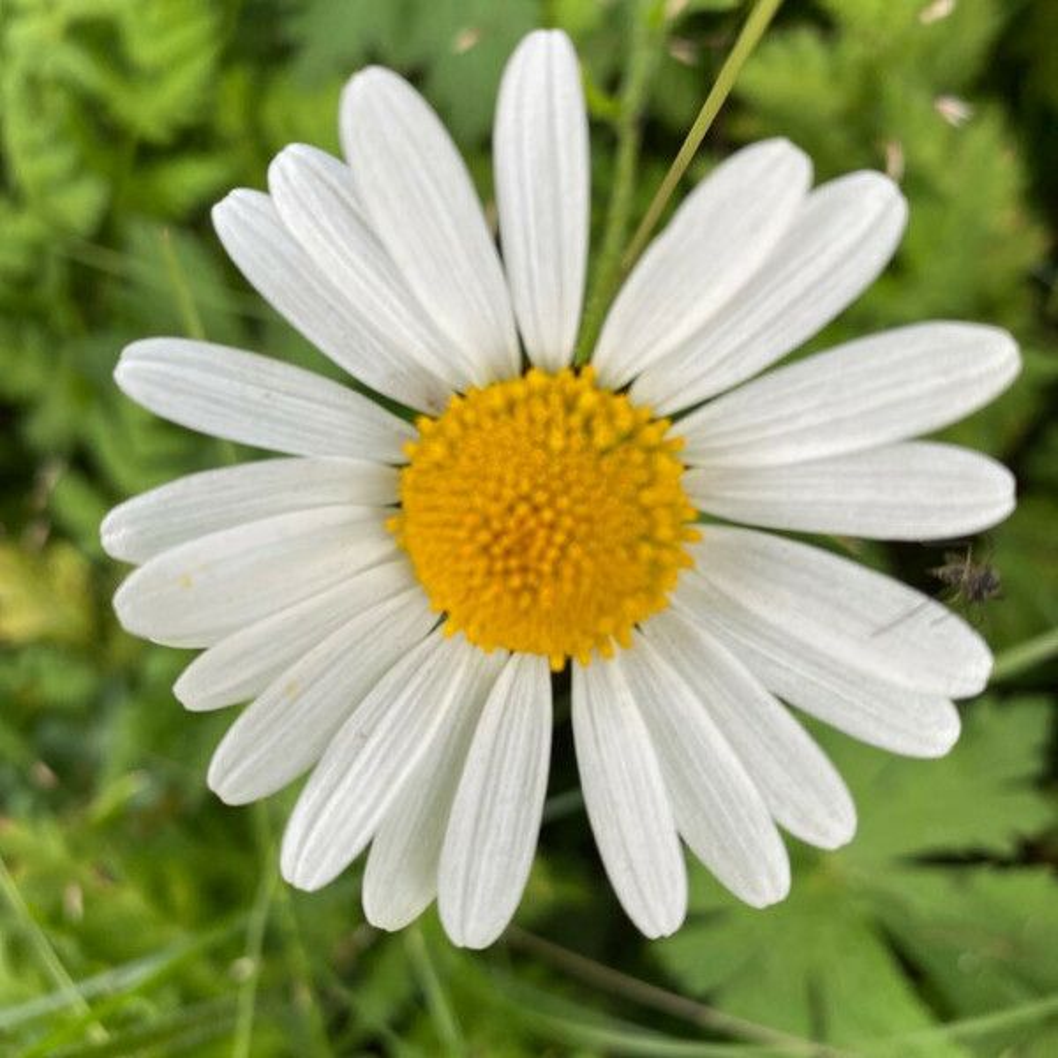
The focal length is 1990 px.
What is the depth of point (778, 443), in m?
0.101
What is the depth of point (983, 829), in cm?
13.3
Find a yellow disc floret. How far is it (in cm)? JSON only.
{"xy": [545, 514], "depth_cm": 10.2}
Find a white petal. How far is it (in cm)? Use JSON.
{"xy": [856, 397], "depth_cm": 9.8}
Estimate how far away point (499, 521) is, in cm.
10.3
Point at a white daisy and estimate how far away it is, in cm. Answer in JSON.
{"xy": [554, 512], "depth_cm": 10.2}
